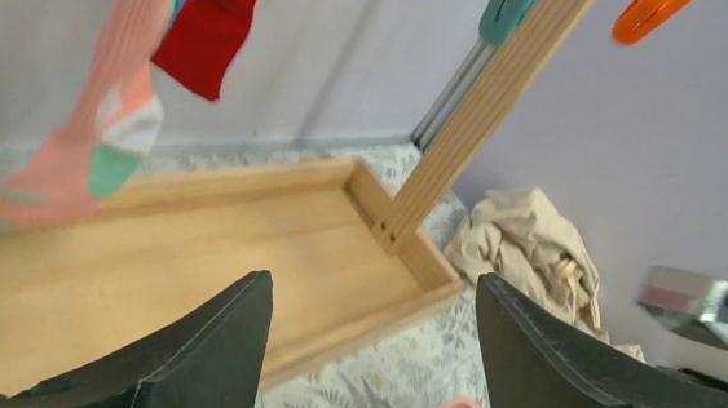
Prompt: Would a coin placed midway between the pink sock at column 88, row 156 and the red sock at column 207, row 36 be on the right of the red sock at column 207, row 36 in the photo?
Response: no

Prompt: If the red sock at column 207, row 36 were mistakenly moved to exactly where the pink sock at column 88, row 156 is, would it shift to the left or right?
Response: left

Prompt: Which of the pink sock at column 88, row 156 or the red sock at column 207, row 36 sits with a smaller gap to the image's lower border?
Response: the pink sock

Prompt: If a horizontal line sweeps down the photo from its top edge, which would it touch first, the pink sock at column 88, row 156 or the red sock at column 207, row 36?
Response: the red sock

